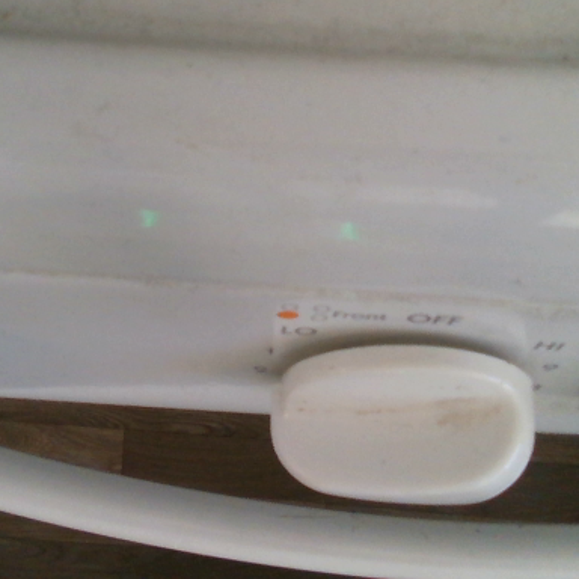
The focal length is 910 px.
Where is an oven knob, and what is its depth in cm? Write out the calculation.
Location: (400, 424)
Endpoints: (272, 425), (533, 425)
Size in pixels = 533 - 272 = 261 px
True size ≈ 5.0 cm
Depth = focal length * true size / size in pixels = 910 * 5.0 / 261 = 17.4 cm
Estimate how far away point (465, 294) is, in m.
0.150
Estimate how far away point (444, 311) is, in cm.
15.8
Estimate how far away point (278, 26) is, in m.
0.140
